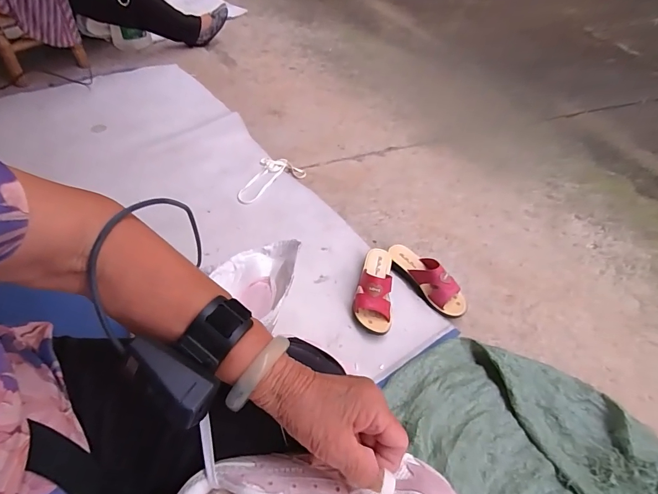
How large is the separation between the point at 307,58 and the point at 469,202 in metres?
1.10

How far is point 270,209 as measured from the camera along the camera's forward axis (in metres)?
1.09

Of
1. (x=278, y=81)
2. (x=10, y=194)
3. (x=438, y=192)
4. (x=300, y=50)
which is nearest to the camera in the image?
(x=10, y=194)

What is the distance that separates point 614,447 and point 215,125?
1359 mm

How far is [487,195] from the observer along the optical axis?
125.9 centimetres

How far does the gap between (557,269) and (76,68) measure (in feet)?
5.94

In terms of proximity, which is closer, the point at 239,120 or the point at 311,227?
the point at 311,227

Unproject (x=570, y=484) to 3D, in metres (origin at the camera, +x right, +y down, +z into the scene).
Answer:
(0.425, 0.424, 0.722)

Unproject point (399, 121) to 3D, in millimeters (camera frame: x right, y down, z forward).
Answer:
(269, -493, 1514)

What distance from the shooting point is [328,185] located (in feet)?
3.89

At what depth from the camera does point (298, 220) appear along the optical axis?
1068 mm

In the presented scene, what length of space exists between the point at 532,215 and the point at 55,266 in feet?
4.19

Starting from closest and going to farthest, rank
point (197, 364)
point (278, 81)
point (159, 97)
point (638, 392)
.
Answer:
point (197, 364) < point (638, 392) < point (159, 97) < point (278, 81)

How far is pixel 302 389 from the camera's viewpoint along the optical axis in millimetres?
267

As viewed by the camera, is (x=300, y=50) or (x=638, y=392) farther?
(x=300, y=50)

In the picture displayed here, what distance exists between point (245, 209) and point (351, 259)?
1.130 feet

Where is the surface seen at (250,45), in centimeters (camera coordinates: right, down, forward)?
(-38.7, -97.6, 177.9)

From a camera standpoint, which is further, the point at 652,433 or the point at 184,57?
the point at 184,57

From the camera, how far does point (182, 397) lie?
232mm

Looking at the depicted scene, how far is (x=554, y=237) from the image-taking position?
3.872ft

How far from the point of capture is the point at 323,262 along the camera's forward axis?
98.3cm

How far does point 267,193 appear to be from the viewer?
1.13 meters

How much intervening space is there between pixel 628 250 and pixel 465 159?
1.760 feet
